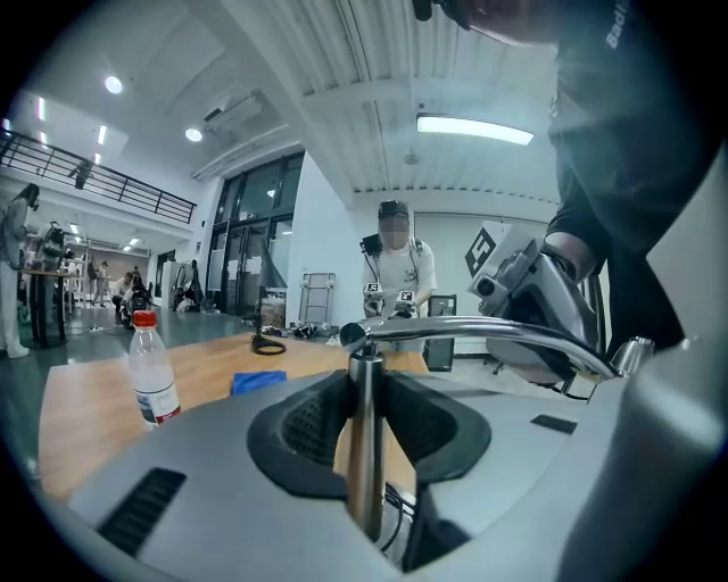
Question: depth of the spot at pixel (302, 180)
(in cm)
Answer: 319.3 cm

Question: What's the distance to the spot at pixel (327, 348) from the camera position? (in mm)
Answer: 828 mm

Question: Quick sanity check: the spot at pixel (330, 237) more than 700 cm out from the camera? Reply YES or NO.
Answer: NO

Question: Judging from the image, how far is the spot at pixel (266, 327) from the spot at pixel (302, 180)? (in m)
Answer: 3.070 m

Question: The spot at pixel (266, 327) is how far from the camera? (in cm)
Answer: 272.9 cm

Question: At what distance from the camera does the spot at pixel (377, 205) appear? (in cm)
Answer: 293.7 cm

